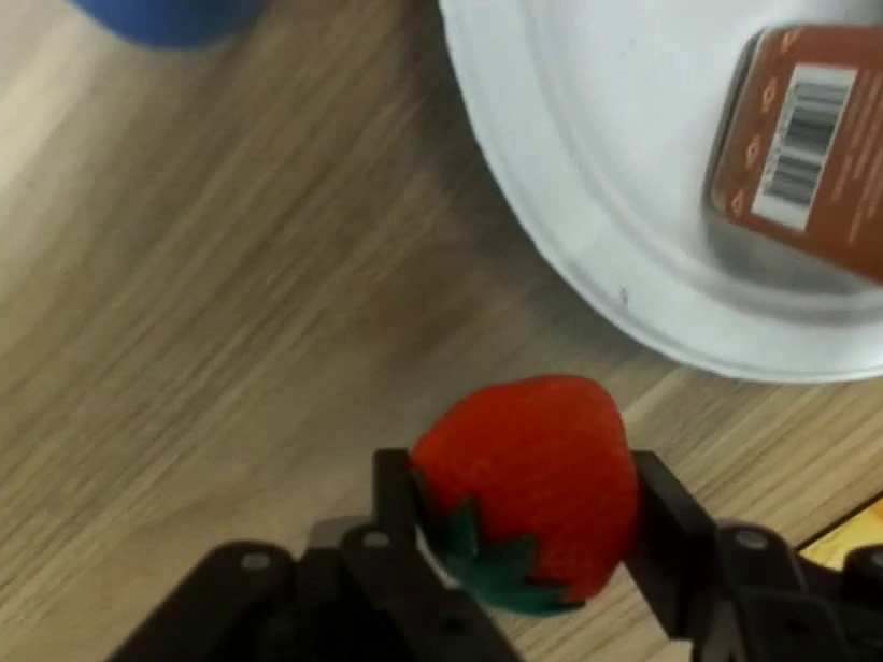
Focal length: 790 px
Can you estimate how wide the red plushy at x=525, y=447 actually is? 1.6 inches
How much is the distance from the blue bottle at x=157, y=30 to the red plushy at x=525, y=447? 3.4 inches
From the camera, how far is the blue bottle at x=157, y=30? 3.8 inches
